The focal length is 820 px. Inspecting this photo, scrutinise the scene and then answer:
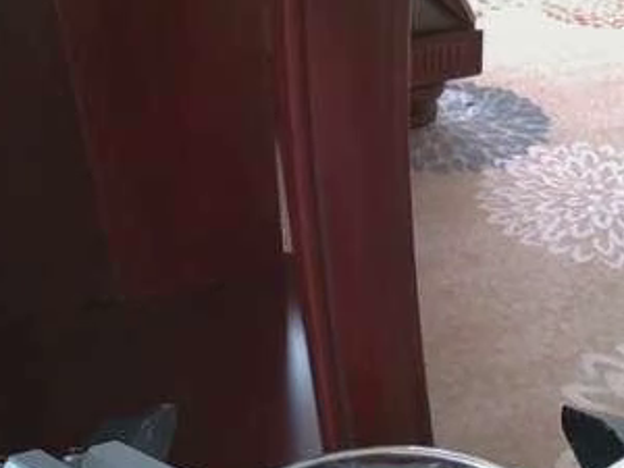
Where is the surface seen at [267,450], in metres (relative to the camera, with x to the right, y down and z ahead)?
(-0.037, 0.183, 0.684)

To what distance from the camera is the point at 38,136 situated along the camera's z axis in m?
0.74

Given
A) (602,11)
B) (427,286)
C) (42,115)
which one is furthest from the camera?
(602,11)

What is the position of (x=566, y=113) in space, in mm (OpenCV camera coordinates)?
(423, -200, 1330)

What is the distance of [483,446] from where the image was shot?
750 mm

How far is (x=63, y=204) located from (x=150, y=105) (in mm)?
128

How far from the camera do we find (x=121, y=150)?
77.6 cm

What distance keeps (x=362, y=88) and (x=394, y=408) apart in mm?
211

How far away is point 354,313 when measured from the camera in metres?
0.48

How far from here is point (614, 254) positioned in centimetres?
99.0

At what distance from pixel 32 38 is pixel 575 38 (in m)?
1.22

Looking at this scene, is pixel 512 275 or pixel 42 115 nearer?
pixel 42 115

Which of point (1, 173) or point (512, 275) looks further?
point (512, 275)

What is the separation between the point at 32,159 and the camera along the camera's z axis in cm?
75.0

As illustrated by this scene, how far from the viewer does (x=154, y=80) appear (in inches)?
29.74

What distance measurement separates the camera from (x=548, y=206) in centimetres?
109.3

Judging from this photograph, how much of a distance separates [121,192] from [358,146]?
412mm

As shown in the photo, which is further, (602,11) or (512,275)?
(602,11)

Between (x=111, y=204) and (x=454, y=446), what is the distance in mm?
402

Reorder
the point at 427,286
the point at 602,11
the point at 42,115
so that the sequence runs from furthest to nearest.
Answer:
the point at 602,11 → the point at 427,286 → the point at 42,115

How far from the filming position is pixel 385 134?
17.29 inches

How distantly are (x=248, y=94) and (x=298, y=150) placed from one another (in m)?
0.37

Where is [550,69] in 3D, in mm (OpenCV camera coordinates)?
(443, -305, 1489)
